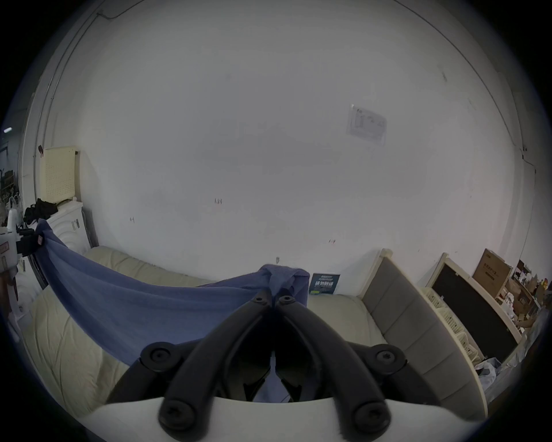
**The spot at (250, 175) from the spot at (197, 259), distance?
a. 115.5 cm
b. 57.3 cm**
b

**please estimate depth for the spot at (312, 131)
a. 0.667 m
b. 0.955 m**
a

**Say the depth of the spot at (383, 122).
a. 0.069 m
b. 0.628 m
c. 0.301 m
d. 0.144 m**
b

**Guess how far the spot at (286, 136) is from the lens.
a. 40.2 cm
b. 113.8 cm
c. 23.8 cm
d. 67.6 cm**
d

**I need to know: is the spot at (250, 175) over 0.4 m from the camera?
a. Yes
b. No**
a

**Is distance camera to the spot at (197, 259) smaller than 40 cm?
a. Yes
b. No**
b

